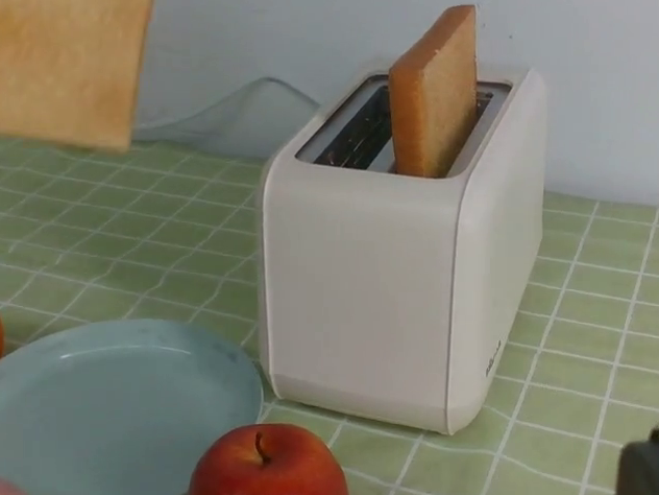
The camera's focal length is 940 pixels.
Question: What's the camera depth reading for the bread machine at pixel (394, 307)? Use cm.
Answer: Its depth is about 49 cm.

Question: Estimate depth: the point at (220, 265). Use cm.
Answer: Roughly 73 cm from the viewpoint.

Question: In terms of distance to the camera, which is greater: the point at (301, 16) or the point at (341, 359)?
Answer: I think the point at (301, 16).

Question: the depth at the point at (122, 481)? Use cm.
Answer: The depth is 52 cm.

